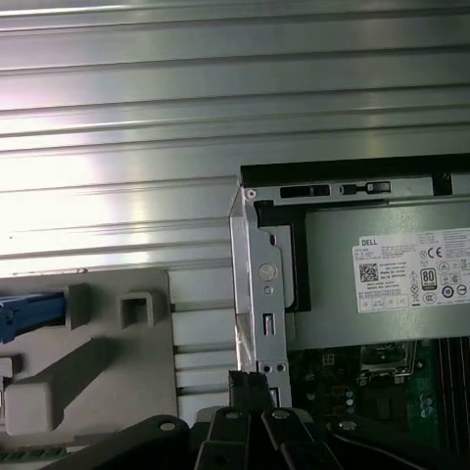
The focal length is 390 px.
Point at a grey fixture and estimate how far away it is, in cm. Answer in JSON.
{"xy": [60, 392], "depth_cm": 24.0}
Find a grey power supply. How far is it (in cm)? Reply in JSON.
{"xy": [402, 269], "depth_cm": 21.8}
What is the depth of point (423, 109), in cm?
38.6
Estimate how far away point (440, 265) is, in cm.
21.8
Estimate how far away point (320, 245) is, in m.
0.216
